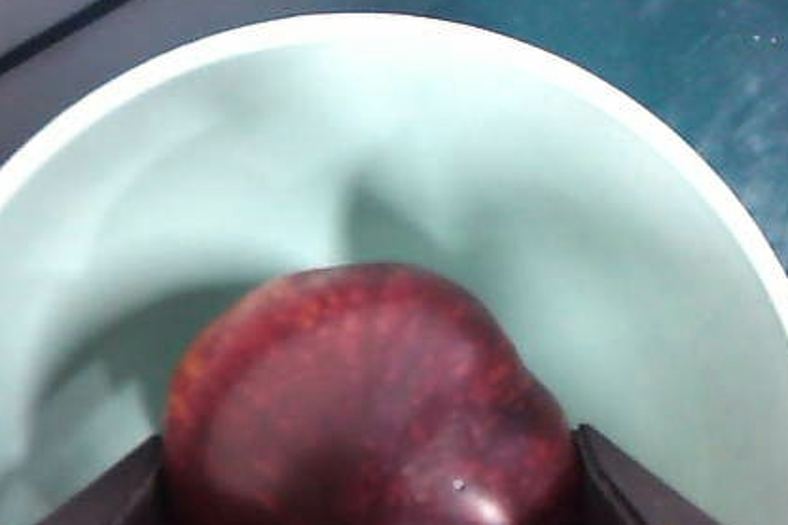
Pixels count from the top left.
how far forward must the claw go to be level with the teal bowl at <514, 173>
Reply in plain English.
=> Only counting the approach direction, the teal bowl at <514, 173> is forward of the fingertip plane by 25 millimetres.
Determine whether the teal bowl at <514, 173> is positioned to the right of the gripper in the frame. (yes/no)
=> Yes.
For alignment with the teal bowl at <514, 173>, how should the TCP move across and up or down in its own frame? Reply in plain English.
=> The in-plane displacement from the gripper axis to the teal bowl at <514, 173> amounts to 21 millimetres right and 35 millimetres up.
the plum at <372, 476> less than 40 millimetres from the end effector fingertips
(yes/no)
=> Yes.
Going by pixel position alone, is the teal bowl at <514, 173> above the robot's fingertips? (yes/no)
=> Yes.
